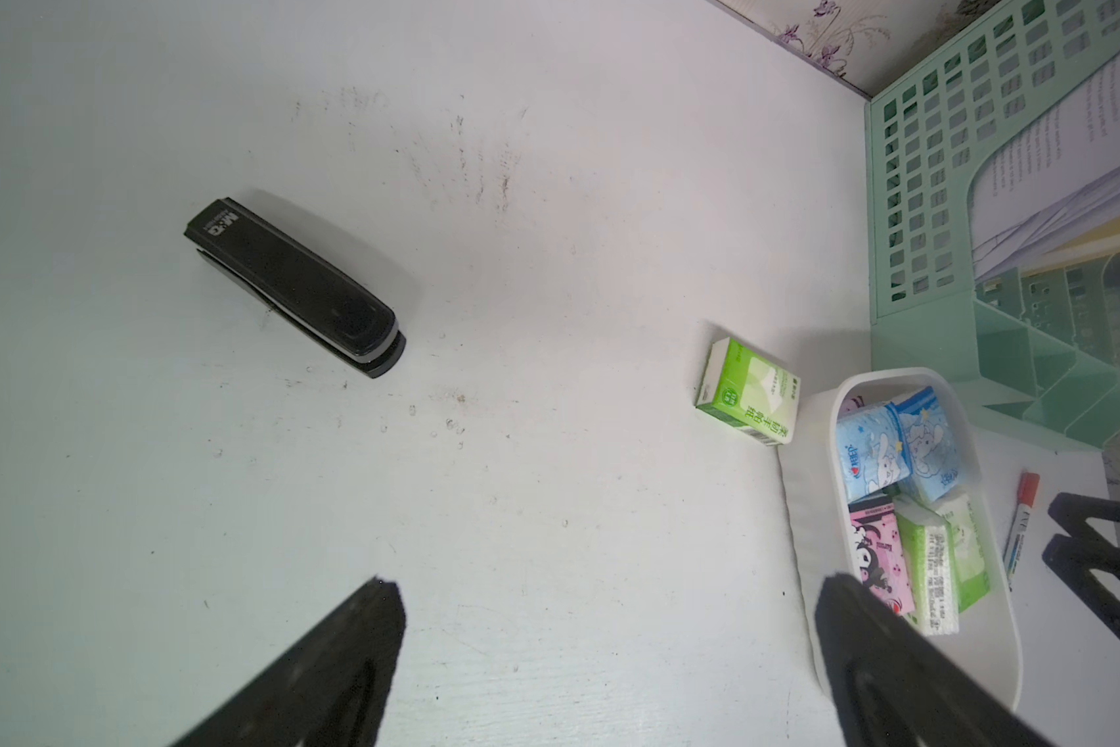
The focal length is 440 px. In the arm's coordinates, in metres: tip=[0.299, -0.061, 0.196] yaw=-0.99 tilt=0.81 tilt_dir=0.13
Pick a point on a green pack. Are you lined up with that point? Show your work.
Green pack: pixel (749, 392)
Spot straight below the gripper: (479, 513)
Gap right in the picture: about 0.183 m
Gap up in the picture: about 0.075 m
Picture right, in the arm's axes = (cos(yaw), sin(yaw)) = (cos(-0.99), sin(-0.99)) = (0.549, -0.836)
Picture up, in the arm's axes = (-sin(yaw), cos(yaw)) = (0.836, 0.549)
Move = gap right * picture right + gap up * picture up = 0.183 * (0.549, -0.836) + 0.075 * (0.836, 0.549) = (0.163, -0.112) m
Target = tip + move = (0.299, -0.061) + (0.163, -0.112) = (0.462, -0.173) m
Length of the move = sqrt(0.163^2 + (-0.112)^2) = 0.198 m
Lined up (within 0.02 m)? 0.198 >= 0.02, so no
